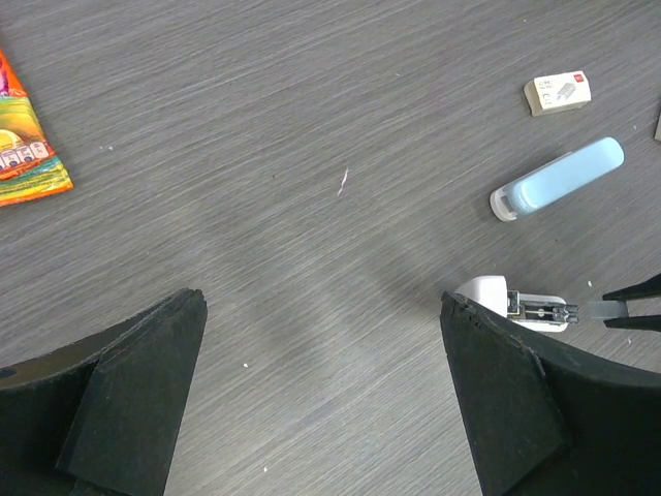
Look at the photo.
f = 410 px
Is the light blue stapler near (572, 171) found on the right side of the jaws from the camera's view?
Yes.
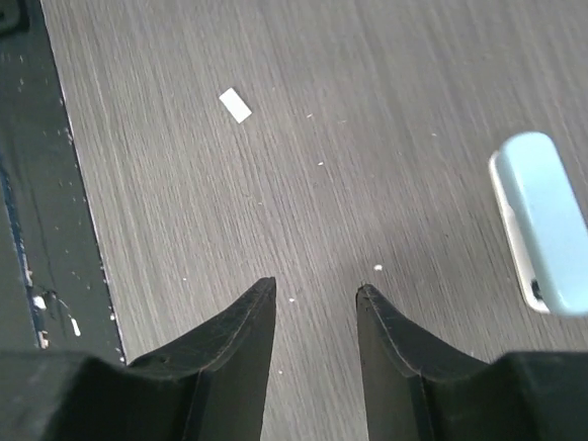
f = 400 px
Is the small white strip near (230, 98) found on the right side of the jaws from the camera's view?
No.
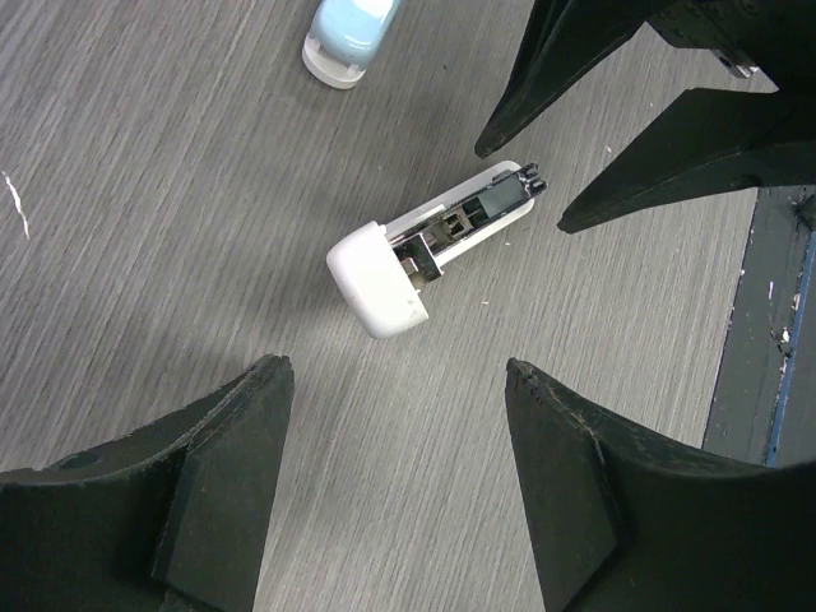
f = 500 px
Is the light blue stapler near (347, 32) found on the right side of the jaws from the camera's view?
No.
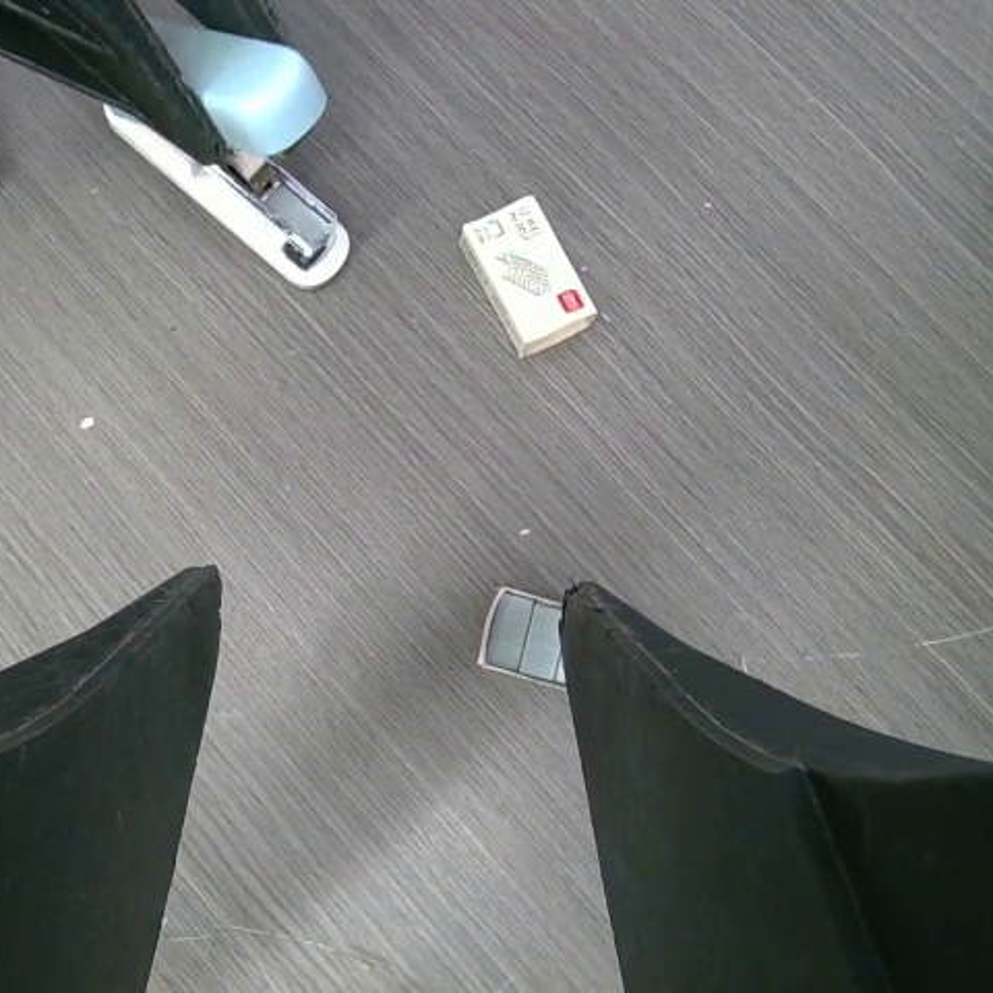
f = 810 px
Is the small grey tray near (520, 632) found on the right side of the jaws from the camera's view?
Yes.
